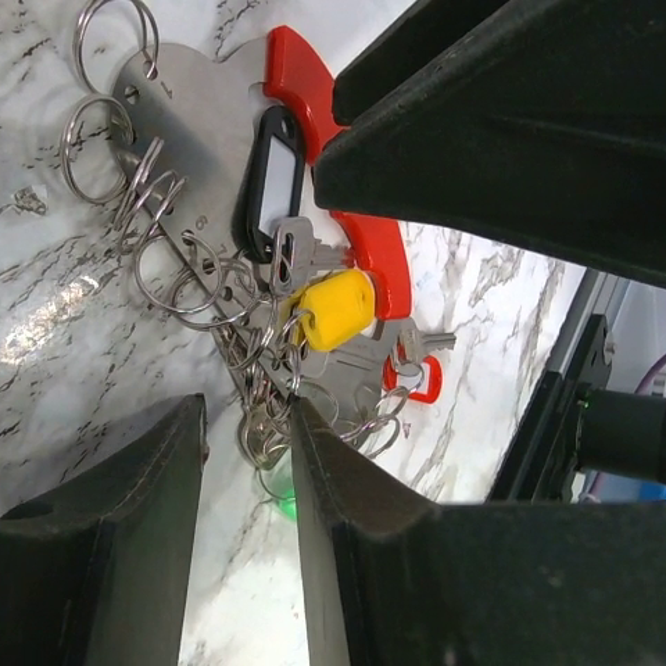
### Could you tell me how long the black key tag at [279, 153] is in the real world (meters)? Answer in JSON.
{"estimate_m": 0.048}

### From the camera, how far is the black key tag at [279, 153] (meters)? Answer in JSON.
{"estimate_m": 0.164}

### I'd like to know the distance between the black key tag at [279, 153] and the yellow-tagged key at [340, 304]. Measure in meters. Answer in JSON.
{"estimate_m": 0.054}

